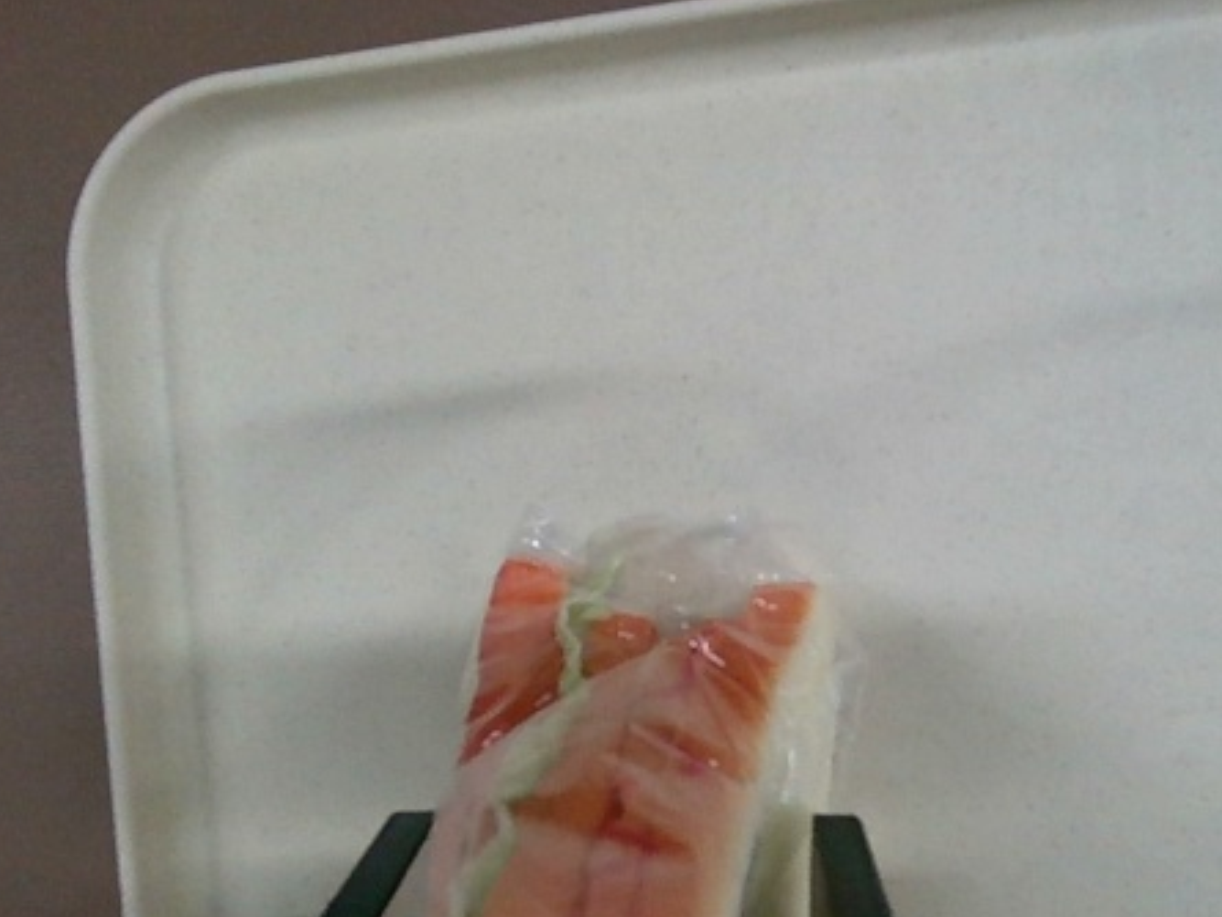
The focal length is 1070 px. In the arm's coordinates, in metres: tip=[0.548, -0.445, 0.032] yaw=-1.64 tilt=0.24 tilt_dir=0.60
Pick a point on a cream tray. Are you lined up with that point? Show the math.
Cream tray: pixel (1198, 256)
Spot straight below the gripper: (631, 860)
Offset right in the picture ~ 0.092 m
Offset up in the picture ~ 0.095 m
Picture right, in the arm's axes = (cos(yaw), sin(yaw)) = (cos(-1.64), sin(-1.64)) = (-0.069, -0.998)
Picture up, in the arm's axes = (-sin(yaw), cos(yaw)) = (0.998, -0.069)
Move = offset right * picture right + offset up * picture up = 0.092 * (-0.069, -0.998) + 0.095 * (0.998, -0.069) = (0.088, -0.098) m
New position = tip + move = (0.548, -0.445) + (0.088, -0.098) = (0.636, -0.543) m
Length of the move = sqrt(0.088**2 + (-0.098)**2) = 0.132 m
Lined up (within 0.02 m)? 0.132 >= 0.02, so no
